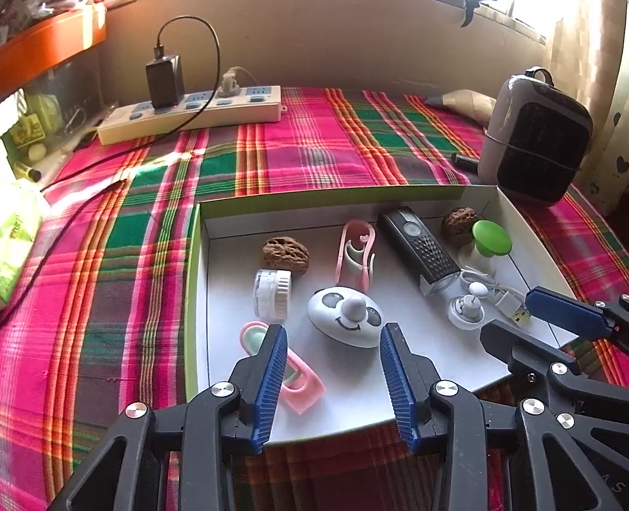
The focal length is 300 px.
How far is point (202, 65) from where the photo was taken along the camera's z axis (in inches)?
16.66

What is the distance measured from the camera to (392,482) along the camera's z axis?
0.370 ft

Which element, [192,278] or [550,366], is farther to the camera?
[192,278]

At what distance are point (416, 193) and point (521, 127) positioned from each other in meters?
0.134

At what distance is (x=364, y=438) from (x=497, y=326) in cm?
8.6

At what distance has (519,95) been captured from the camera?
0.193 metres

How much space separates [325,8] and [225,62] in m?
0.197

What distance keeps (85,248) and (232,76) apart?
274 millimetres

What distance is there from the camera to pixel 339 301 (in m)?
0.157

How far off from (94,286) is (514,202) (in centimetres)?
39.8

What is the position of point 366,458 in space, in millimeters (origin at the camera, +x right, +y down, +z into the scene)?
(24, 101, 122)

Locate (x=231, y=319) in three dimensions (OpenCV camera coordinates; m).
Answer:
(-0.049, 0.037, 0.167)

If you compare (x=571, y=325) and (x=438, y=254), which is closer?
(x=571, y=325)

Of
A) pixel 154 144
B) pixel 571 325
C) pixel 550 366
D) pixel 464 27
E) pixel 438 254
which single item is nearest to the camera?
pixel 550 366

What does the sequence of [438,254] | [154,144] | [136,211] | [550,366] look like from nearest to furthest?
[550,366], [438,254], [136,211], [154,144]

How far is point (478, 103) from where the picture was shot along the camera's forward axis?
0.379m

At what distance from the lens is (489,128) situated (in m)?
0.239

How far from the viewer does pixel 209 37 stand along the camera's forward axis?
1.278 ft

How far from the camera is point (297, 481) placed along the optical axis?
0.372ft

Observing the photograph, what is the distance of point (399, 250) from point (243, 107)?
0.256 metres

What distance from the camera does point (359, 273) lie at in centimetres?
18.0

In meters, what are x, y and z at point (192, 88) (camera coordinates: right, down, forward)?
(-0.227, -0.303, 0.451)
